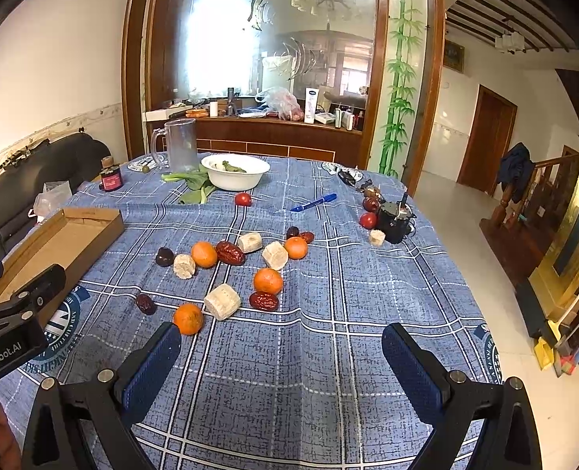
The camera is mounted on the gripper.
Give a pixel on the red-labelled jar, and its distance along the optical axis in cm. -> x=111, y=179, 48 cm
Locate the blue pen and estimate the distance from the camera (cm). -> x=313, y=202, 48 cm
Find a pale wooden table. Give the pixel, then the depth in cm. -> not visible
